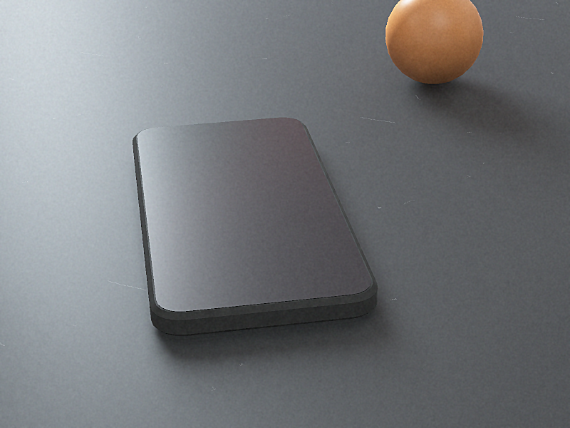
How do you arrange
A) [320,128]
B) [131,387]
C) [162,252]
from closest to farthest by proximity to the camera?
[131,387] → [162,252] → [320,128]

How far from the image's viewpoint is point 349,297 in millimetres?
343

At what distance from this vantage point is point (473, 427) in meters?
0.299

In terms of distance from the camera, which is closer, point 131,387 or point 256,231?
point 131,387

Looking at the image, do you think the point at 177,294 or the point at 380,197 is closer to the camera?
the point at 177,294

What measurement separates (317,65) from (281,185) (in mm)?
145

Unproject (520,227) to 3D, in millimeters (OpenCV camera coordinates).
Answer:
(81, 5, 396)

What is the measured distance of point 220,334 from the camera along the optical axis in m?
0.340

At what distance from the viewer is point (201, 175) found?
418 mm

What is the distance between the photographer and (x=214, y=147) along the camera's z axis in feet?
1.444

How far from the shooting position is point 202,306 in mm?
339

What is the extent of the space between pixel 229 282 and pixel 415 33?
0.611ft

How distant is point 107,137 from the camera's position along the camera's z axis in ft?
1.547

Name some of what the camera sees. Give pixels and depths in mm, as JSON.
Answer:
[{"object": "phone", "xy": [244, 230], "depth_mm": 381}]

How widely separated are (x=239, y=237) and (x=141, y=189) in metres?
0.052

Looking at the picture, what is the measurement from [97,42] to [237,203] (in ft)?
0.694

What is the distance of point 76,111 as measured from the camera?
497 mm

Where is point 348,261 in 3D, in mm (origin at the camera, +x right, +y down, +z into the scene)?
(20, 15, 361)
